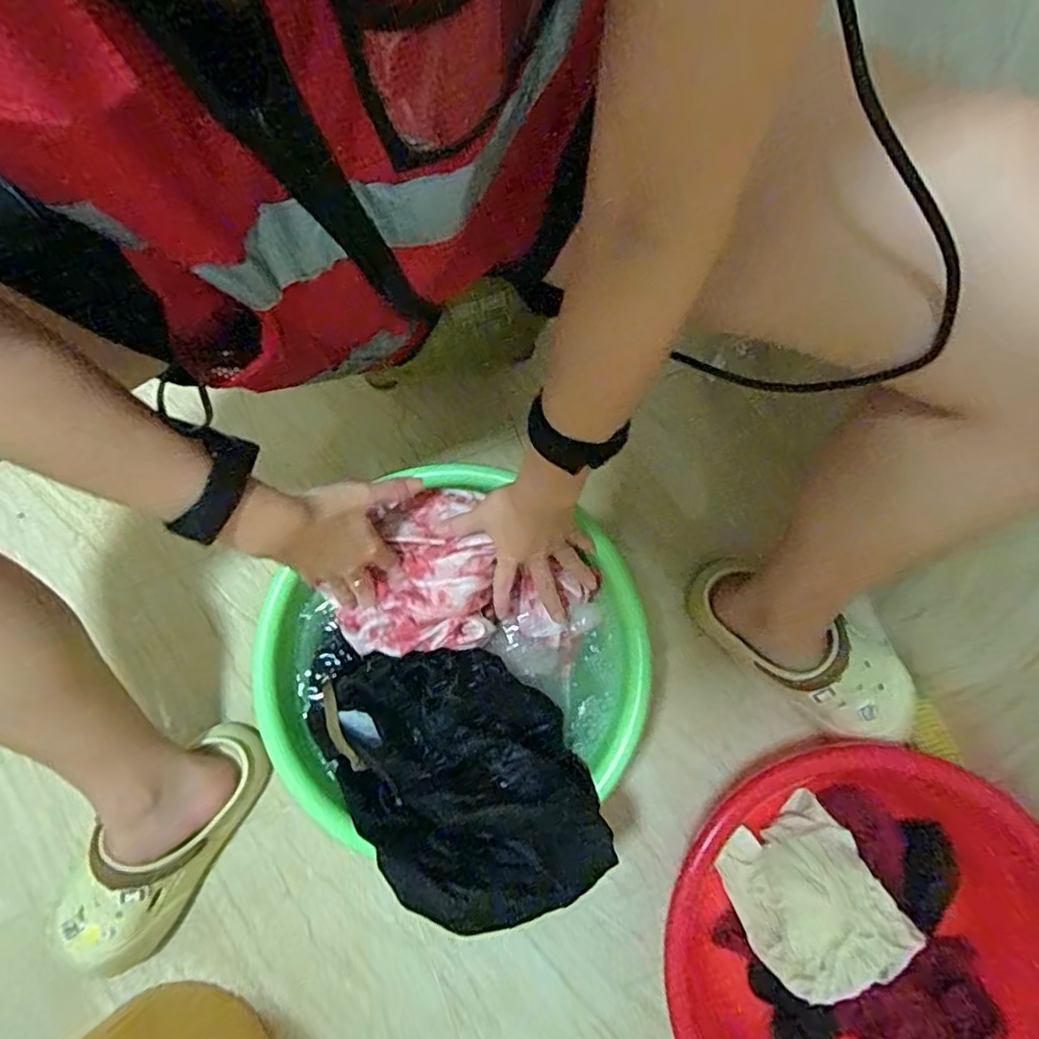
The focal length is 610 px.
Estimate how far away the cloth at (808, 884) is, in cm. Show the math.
Edges: (739, 826), (861, 994)
True span ≈ 20.2 cm
Apparent span = √((861 - 739)² + (994 - 826)²) = 208 px
Distance = focal length · true span / apparent span = 610 · 20.2 / 208 = 59.2 cm
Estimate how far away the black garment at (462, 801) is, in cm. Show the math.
Edges: (334, 632), (475, 936)
True span ≈ 30.3 cm
Apparent span = √((475 - 334)² + (936 - 632)²) = 335 px
Distance = focal length · true span / apparent span = 610 · 30.3 / 335 = 55.2 cm
